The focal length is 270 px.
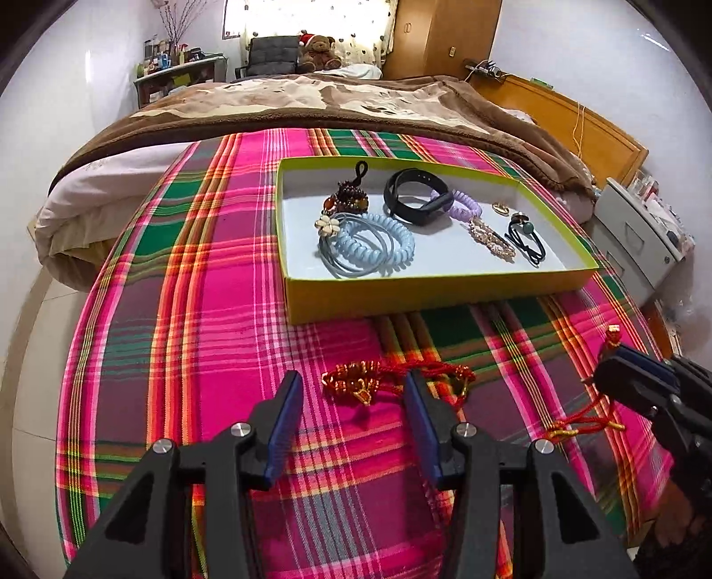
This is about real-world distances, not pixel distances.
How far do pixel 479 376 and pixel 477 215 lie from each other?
6.47 inches

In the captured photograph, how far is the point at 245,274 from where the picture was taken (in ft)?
0.53

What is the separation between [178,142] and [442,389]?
23.73 inches

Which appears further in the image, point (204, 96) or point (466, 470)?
point (204, 96)

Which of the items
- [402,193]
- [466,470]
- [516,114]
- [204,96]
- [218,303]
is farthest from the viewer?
[516,114]

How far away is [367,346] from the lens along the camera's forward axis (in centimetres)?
14.3

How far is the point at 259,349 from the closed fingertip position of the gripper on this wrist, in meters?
0.05

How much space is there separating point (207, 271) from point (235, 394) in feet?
0.28

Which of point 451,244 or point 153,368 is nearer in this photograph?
point 153,368

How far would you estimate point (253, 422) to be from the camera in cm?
8.1

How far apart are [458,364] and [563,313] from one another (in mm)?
129

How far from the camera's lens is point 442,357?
14.4cm

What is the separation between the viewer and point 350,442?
0.365 feet

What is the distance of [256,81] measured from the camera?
1085 mm

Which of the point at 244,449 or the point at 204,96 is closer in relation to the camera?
the point at 244,449

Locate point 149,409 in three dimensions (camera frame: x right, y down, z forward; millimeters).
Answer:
(-100, 51, 101)

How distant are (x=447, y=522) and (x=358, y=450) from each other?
2.21 inches

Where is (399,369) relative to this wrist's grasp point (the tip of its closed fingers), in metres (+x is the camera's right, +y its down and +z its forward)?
(0.024, -0.003, 0.002)

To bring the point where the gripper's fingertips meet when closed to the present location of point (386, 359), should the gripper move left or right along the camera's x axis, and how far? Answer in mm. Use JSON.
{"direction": "right", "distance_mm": 19}

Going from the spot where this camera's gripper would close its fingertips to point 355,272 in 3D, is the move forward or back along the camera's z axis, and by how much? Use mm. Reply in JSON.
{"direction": "forward", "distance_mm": 38}

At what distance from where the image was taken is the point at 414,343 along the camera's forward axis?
148mm

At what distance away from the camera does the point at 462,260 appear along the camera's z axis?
0.638ft

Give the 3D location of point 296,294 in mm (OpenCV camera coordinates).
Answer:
(-26, -6, 125)

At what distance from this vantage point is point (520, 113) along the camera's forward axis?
1063 millimetres

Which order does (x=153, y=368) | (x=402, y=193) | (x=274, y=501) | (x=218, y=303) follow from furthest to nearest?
(x=402, y=193)
(x=218, y=303)
(x=153, y=368)
(x=274, y=501)

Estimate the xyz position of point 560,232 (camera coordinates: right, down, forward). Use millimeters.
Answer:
(224, -80, 224)

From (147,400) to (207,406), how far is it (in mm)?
35
